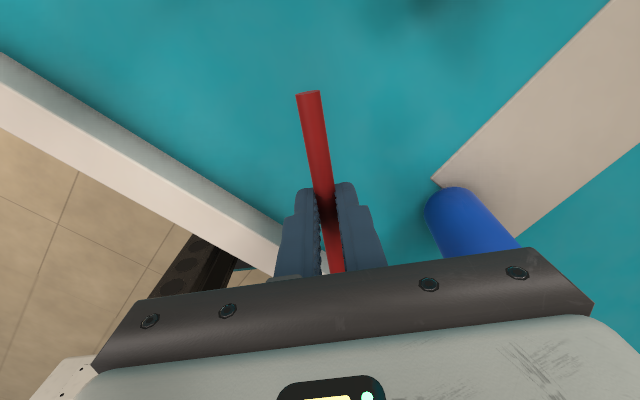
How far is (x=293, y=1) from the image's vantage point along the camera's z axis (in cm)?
17.1

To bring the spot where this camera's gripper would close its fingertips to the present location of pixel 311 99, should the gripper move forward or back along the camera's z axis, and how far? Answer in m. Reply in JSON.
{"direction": "back", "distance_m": 0.034}

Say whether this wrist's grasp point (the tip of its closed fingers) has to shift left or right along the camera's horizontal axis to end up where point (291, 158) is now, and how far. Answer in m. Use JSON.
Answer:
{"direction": "left", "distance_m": 0.026}

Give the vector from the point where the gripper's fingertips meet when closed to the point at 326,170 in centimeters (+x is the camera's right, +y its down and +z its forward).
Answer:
(-0.1, -1.5, -1.8)

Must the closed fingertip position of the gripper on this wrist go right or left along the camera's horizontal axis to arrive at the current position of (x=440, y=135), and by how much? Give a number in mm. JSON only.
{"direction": "right", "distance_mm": 86}

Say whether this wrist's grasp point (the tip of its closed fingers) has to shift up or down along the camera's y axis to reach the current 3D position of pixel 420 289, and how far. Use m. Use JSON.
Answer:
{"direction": "down", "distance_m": 0.021}

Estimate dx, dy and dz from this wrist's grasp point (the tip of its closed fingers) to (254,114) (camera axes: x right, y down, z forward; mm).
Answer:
(-51, -62, 38)

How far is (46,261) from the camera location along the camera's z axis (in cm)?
147.2

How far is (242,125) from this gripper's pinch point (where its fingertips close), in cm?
9.1

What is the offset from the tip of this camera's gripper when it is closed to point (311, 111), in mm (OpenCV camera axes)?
(-8, -42, -32)

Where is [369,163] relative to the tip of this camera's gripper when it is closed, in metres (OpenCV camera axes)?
(0.035, -0.029, 0.055)

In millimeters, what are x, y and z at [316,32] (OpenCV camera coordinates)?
(-2, -106, 179)

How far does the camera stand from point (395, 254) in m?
0.260

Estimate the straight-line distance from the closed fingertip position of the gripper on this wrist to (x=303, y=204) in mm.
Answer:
25

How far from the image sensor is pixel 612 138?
20.9 centimetres

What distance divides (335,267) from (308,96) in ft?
0.334

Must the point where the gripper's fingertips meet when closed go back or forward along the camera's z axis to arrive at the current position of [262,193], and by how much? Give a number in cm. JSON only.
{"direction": "forward", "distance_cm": 6.7}

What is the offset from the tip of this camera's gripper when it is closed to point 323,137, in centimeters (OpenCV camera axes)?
(-0.2, -3.1, -2.5)
